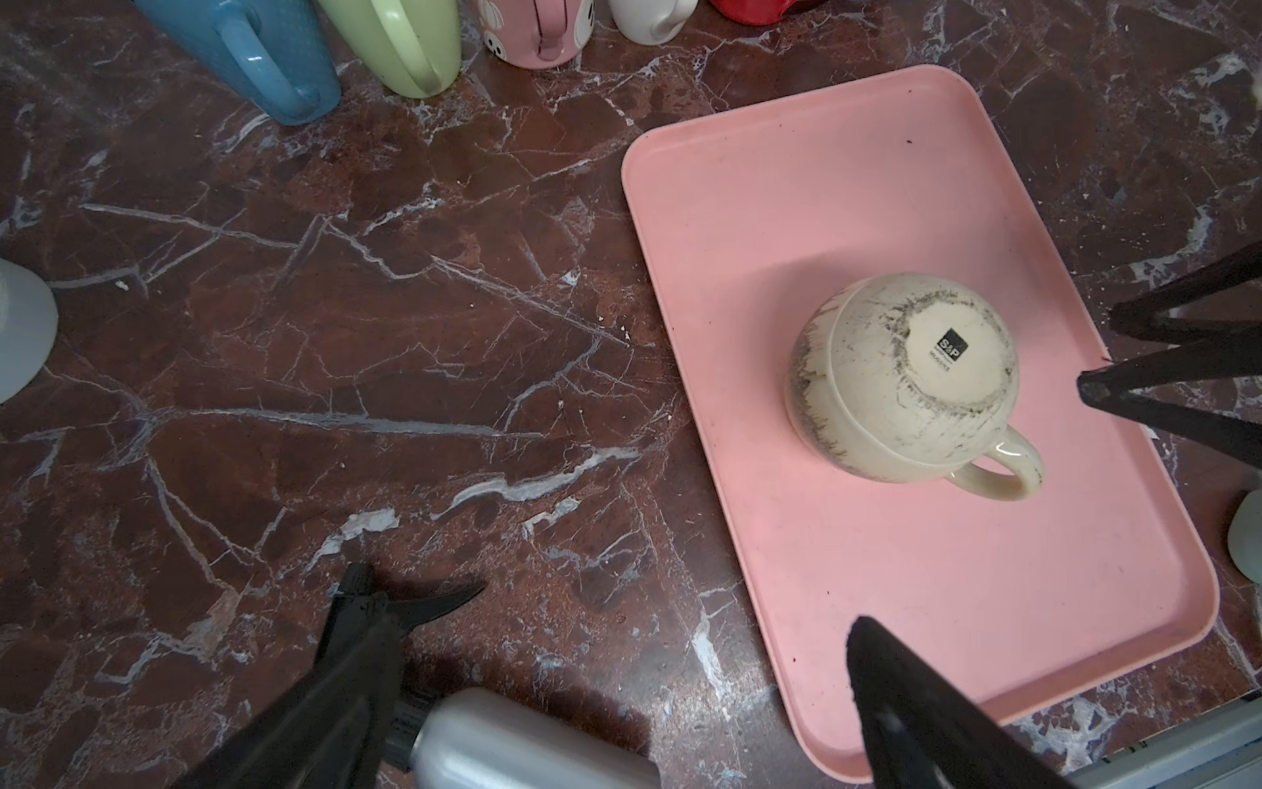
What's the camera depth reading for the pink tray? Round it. Roughly 31 centimeters.
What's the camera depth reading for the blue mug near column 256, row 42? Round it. Roughly 22 centimeters.
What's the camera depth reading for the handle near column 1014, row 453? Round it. Roughly 21 centimeters.
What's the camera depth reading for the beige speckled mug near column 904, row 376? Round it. Roughly 19 centimeters.
